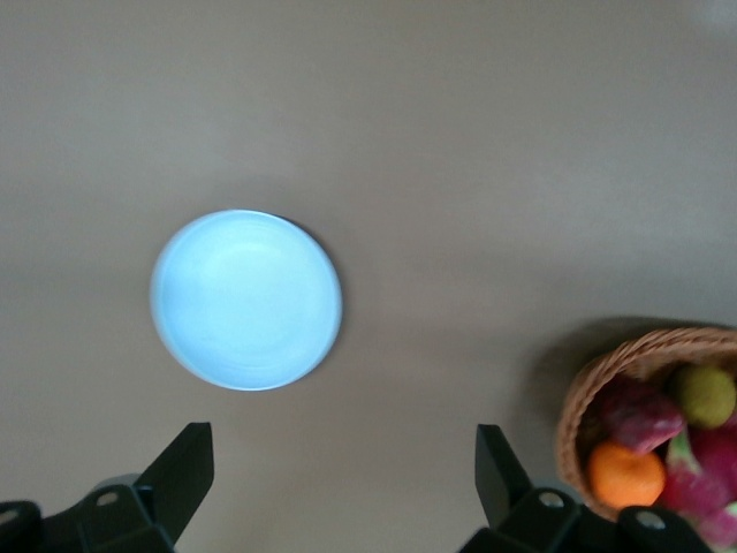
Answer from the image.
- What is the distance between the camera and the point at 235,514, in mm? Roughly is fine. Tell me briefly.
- About 554 millimeters from the camera.
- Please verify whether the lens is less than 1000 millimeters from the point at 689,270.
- yes
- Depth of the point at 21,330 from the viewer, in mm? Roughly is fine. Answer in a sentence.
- It's about 512 millimeters away.
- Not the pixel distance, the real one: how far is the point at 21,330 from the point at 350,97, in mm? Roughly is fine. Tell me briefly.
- Best guess: 459 millimeters.
